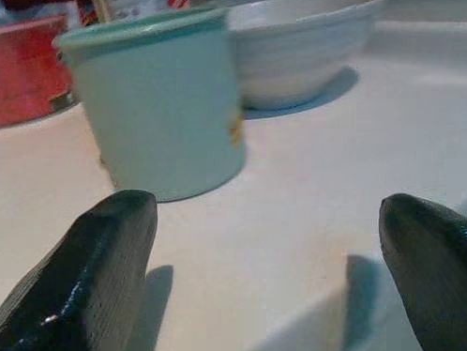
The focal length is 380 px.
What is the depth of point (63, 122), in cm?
34.9
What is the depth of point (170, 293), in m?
0.13
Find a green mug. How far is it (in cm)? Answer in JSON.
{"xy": [156, 84], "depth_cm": 16.4}
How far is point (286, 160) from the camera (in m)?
0.21
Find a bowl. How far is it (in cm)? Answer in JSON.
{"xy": [293, 41], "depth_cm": 22.6}
